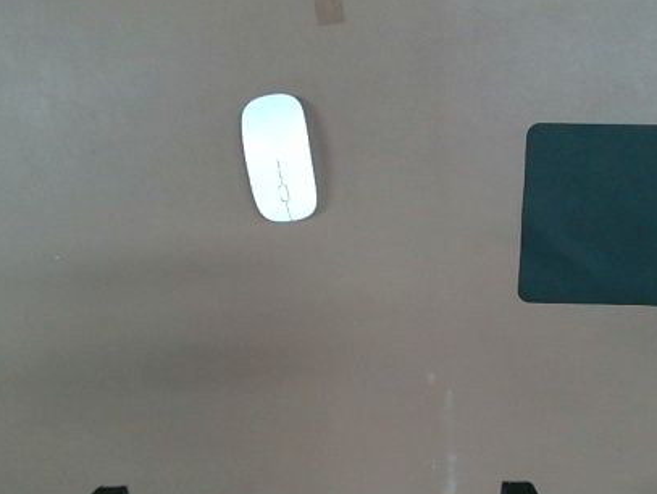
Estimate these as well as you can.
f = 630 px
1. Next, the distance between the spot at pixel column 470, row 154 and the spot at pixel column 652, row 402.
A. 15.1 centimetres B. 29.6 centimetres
B. 29.6 centimetres
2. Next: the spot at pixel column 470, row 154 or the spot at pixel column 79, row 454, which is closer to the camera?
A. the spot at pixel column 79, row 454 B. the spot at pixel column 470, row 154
B. the spot at pixel column 470, row 154
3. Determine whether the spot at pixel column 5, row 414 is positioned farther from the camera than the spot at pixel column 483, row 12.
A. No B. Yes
B. Yes
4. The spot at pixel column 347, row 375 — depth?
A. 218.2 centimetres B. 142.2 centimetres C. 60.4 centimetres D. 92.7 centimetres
C. 60.4 centimetres
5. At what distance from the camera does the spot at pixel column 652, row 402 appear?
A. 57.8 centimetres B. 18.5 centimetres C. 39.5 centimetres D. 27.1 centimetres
A. 57.8 centimetres
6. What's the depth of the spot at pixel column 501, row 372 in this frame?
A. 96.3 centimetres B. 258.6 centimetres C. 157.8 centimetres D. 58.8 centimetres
D. 58.8 centimetres
